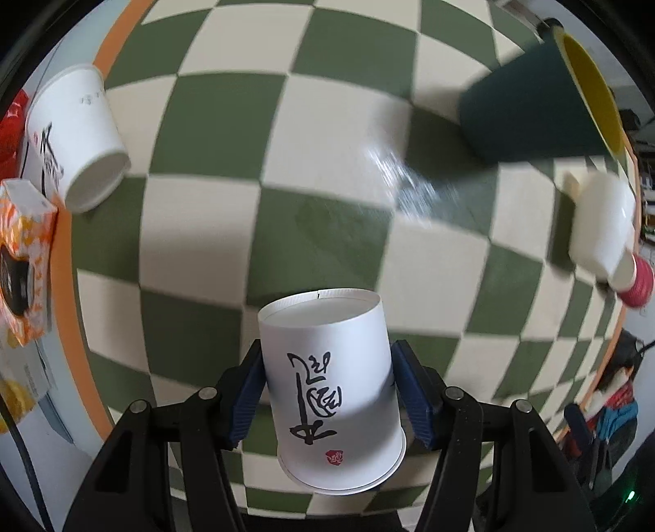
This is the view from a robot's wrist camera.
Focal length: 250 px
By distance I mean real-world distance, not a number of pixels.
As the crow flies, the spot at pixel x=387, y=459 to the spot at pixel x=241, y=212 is 153 millimeters.
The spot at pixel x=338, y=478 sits 87 millimeters from the camera.
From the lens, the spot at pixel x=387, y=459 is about 94 millimeters away.
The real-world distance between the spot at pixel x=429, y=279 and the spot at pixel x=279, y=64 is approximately 178 millimeters.
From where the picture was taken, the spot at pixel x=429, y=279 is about 159 millimeters away.
